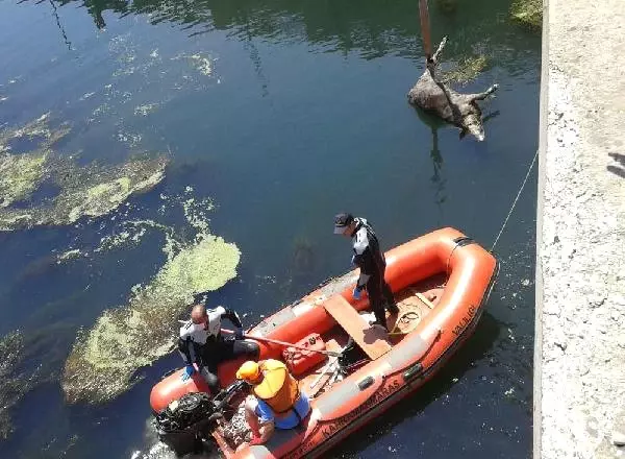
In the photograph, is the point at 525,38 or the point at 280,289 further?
the point at 525,38

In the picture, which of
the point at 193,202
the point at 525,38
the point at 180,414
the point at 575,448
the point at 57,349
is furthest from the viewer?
the point at 525,38

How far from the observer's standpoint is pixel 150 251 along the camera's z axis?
14.1 metres

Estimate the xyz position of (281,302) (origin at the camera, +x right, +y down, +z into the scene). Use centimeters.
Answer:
(-62, 146, 1200)

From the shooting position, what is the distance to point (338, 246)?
13.1m

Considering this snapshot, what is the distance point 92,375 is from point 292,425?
16.0 feet

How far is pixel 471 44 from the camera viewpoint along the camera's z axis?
19.5m

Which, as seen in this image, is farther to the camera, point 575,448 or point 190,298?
point 190,298

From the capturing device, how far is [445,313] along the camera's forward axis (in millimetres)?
9477

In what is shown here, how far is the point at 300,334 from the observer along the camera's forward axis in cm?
1014

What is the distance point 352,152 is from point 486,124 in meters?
3.57

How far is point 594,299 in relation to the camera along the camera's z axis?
8688mm

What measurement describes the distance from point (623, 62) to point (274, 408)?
11.3 meters

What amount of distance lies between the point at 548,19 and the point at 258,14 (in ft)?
44.3

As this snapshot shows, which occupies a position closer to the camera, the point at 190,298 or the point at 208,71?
the point at 190,298

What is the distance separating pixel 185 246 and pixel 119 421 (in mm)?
4652

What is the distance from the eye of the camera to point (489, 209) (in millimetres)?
12945

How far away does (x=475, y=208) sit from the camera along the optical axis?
13156 mm

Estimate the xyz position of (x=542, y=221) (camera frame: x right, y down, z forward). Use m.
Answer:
(4.06, -0.14, 10.49)

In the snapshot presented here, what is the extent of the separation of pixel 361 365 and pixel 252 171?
8.08 meters

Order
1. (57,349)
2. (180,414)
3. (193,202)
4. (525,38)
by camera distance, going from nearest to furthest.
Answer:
(180,414), (57,349), (193,202), (525,38)

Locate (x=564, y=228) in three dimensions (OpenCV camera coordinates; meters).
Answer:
(4.29, -0.01, 10.12)

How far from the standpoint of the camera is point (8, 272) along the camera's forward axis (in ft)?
47.6
